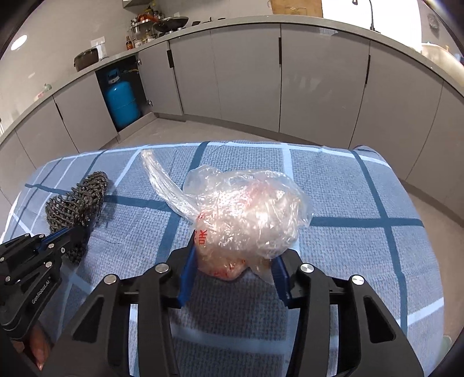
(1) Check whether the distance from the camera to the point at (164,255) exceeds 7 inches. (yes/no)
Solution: no
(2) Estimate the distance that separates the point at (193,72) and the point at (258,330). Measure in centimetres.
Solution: 132.4
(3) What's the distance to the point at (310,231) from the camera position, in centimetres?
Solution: 14.0
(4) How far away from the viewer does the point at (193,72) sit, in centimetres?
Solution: 101.4
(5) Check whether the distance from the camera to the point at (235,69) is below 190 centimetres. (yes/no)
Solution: yes
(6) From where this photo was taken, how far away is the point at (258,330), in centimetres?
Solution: 9.3
